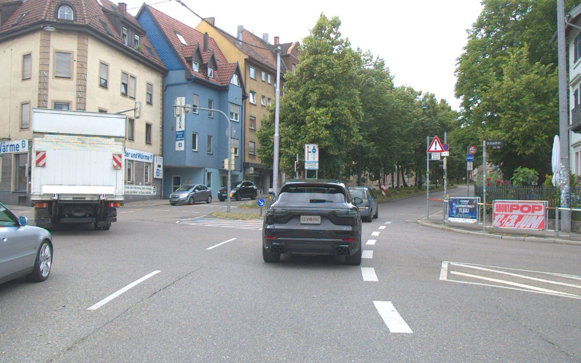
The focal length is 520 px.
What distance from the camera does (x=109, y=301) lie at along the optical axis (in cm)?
668

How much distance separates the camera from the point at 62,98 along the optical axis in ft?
114

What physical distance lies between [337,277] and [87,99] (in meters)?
31.2

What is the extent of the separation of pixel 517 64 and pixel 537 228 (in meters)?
27.3

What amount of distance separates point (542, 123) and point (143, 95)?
30434 mm

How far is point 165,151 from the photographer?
46.1m

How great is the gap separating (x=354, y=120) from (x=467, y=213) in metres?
20.1

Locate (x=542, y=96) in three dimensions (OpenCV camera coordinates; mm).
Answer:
(17618, -5678, 36508)

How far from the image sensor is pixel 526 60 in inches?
1470

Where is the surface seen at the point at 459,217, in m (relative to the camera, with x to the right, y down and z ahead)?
(6.61, 1.33, 20.36)

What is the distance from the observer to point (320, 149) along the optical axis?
36.8 metres

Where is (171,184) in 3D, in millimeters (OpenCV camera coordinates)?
(-11230, 284, 49021)

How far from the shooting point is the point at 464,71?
41277 millimetres

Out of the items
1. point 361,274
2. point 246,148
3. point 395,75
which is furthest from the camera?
point 246,148

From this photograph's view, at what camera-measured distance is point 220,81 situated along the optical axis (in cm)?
5056

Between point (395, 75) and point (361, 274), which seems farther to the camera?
point (395, 75)

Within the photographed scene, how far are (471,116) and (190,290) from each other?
40643 millimetres

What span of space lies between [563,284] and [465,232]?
34.5ft

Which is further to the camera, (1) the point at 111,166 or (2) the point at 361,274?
(1) the point at 111,166

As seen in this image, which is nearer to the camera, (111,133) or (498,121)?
(111,133)

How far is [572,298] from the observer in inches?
293

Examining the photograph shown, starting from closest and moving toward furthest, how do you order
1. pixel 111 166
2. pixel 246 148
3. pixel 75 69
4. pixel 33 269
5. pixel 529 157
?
pixel 33 269, pixel 111 166, pixel 75 69, pixel 529 157, pixel 246 148

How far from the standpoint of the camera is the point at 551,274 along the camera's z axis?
9.97 m
